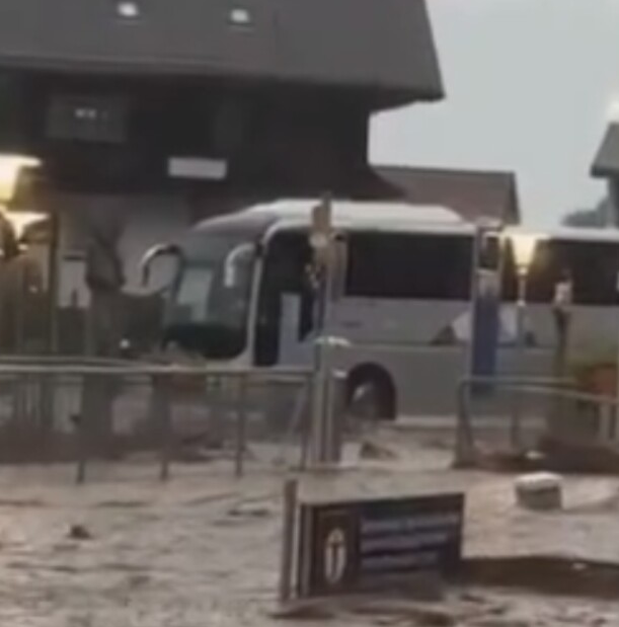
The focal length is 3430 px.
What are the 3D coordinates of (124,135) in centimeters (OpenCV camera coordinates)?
(-406, -391, 7525)

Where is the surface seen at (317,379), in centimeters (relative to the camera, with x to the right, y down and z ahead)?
(8, 68, 3541)

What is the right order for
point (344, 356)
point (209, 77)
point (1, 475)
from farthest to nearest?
1. point (209, 77)
2. point (344, 356)
3. point (1, 475)

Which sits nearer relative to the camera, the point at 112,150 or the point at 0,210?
the point at 0,210

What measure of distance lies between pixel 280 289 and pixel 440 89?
23408 mm

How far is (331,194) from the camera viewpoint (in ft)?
232

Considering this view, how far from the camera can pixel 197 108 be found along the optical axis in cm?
7553

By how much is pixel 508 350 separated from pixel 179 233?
21880 mm

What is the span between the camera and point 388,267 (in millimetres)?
55171

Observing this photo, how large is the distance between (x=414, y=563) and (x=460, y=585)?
699mm

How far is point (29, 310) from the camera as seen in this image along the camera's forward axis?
57583 millimetres

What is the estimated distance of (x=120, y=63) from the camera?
74614 mm

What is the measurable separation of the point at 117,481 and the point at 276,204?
29.2 meters

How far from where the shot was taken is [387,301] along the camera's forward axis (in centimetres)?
5489

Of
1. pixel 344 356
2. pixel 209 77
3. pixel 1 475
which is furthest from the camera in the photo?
pixel 209 77

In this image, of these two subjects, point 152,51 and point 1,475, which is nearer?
point 1,475

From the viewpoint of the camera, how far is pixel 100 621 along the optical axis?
63.3ft

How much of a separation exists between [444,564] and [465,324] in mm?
33369

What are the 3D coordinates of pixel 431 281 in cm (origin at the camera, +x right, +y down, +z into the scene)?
(195, -52, 5510)

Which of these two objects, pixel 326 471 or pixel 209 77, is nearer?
pixel 326 471

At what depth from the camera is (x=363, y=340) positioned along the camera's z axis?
5384 centimetres

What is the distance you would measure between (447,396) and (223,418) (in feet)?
59.2

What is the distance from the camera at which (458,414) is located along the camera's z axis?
40.8 meters
